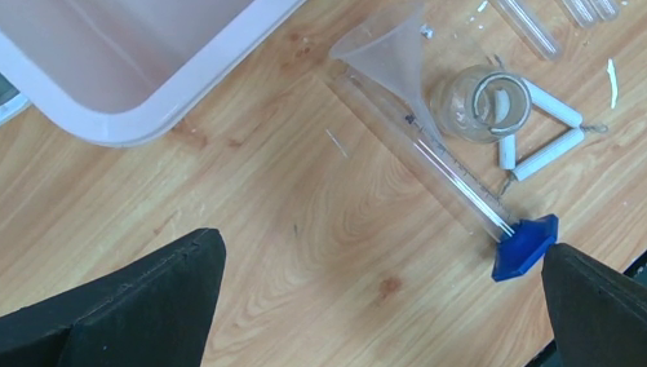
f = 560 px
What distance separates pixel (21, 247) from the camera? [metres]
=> 0.375 m.
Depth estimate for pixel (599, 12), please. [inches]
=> 14.1 in.
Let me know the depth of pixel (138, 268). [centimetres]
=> 11.8 cm.
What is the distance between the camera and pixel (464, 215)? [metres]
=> 0.375 m.
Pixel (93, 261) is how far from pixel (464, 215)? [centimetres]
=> 24.6 cm.
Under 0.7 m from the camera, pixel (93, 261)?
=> Yes.
